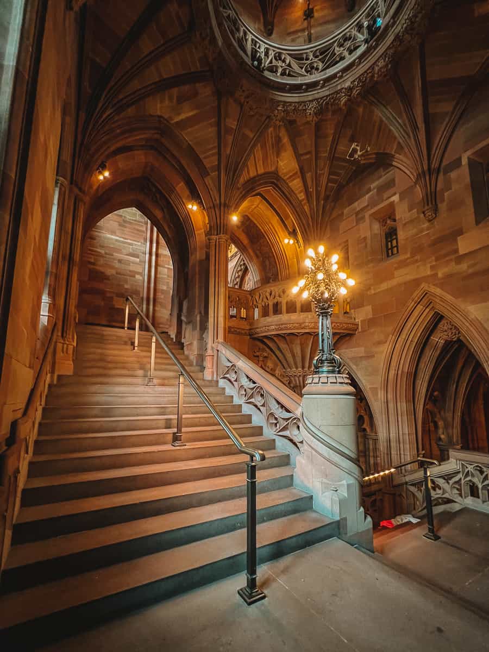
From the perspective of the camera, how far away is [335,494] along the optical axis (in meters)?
2.73

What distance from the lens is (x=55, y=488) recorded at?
230 cm

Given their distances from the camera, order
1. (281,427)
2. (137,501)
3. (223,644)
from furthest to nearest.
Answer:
(281,427) → (137,501) → (223,644)

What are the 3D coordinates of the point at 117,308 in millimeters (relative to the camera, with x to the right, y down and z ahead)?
(-4368, -608, 10633)

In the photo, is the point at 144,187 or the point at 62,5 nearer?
the point at 62,5

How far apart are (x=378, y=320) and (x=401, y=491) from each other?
11.9 feet

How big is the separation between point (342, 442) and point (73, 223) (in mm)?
5396

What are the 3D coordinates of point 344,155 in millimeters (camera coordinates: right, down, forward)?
(2553, -4337, 7863)

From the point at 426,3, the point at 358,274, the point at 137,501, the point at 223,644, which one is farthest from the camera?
the point at 358,274

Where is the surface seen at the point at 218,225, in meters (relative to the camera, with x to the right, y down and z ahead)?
(-0.60, -2.29, 7.06)

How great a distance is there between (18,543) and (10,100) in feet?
8.42

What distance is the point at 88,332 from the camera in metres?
6.19

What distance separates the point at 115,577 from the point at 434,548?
3250 mm

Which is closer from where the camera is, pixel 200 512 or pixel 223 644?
pixel 223 644

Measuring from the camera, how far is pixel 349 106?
705 centimetres

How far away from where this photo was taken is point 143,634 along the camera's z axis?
156cm

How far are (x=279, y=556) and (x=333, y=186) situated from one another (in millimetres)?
8553

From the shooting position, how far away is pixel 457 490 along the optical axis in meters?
5.03

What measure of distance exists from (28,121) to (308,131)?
742cm

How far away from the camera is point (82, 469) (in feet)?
8.71

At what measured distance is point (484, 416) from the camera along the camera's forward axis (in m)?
9.62

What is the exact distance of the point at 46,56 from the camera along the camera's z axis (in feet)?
6.79

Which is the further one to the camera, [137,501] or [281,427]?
[281,427]
